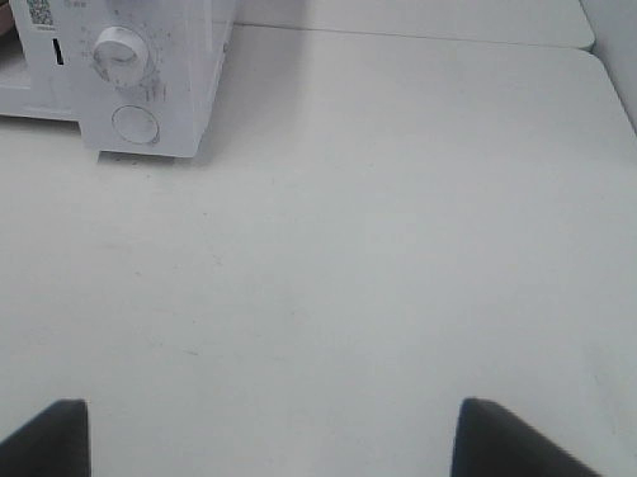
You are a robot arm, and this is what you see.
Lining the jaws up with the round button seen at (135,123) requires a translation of 10.1cm left and 0.9cm up.
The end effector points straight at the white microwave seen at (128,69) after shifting 9.3cm left and 5.1cm up.
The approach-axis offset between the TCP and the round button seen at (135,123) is 40.9cm.
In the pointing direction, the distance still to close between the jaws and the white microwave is 36.5cm.
